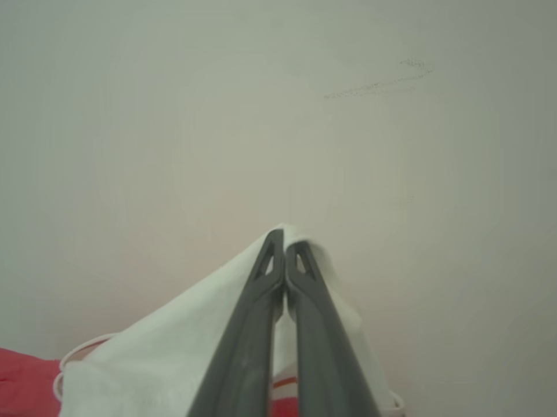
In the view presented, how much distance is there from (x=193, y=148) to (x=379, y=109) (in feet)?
0.648

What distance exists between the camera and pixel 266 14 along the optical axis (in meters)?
0.283

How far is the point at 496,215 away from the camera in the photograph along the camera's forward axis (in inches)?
10.13

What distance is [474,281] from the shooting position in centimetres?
27.0

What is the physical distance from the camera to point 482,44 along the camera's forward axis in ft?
0.793

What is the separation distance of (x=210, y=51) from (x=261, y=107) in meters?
0.075

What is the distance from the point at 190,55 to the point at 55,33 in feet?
0.535

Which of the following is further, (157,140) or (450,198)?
(157,140)

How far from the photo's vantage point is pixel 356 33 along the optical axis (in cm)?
26.8

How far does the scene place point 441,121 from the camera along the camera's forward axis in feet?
0.843

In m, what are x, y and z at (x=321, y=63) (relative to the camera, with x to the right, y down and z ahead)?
(0.040, -0.138, 0.278)

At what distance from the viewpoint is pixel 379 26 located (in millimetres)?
263

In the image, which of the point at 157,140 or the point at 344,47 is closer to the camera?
the point at 344,47

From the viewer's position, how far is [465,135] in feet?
0.832

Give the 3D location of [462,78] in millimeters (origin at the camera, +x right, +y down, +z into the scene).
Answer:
(163, -117, 250)

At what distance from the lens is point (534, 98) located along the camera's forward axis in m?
0.238

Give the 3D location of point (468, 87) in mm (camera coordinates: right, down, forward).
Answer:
(169, -109, 249)

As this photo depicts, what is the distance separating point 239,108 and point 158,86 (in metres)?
0.092

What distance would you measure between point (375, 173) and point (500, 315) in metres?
0.198

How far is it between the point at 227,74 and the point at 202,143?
2.92 inches
